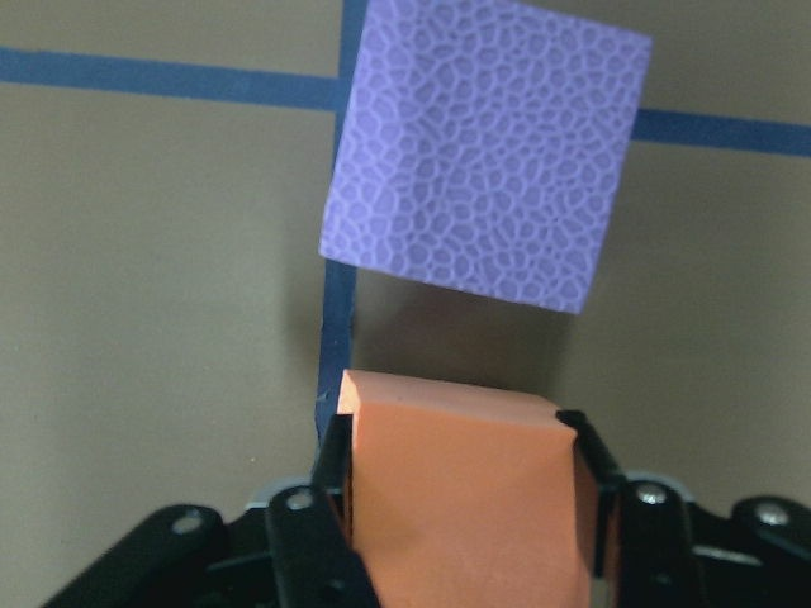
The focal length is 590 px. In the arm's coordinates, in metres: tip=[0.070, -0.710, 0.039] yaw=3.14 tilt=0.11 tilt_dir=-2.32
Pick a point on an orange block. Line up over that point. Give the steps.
Orange block: pixel (465, 507)
Where the gripper would land: (458, 445)
Error right in the picture ≈ -0.002 m
Error up in the picture ≈ -0.004 m
Picture right, in the arm's axes = (cos(yaw), sin(yaw)) = (cos(3.14), sin(3.14)) = (-1.000, 0.002)
Picture up, in the arm's axes = (-sin(yaw), cos(yaw)) = (-0.002, -1.000)
Move = error right * picture right + error up * picture up = -0.002 * (-1.000, 0.002) + (-0.004) * (-0.002, -1.000) = (0.002, 0.004) m
New position = tip + move = (0.070, -0.710) + (0.002, 0.004) = (0.072, -0.706) m
Length of the move = sqrt(0.002^2 + 0.004^2) = 0.004 m
Lined up to begin with (within 0.02 m)? 0.004 < 0.02, so yes
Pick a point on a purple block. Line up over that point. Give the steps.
Purple block: pixel (491, 113)
Where the gripper would land: (458, 445)
Error right in the picture ≈ 0.004 m
Error up in the picture ≈ 0.081 m
Picture right, in the arm's axes = (cos(yaw), sin(yaw)) = (cos(3.14), sin(3.14)) = (-1.000, 0.002)
Picture up, in the arm's axes = (-sin(yaw), cos(yaw)) = (-0.002, -1.000)
Move = error right * picture right + error up * picture up = 0.004 * (-1.000, 0.002) + 0.081 * (-0.002, -1.000) = (-0.004, -0.081) m
New position = tip + move = (0.070, -0.710) + (-0.004, -0.081) = (0.066, -0.791) m
Length of the move = sqrt((-0.004)^2 + (-0.081)^2) = 0.081 m
Lined up to begin with (within 0.02 m)? 0.081 >= 0.02, so no
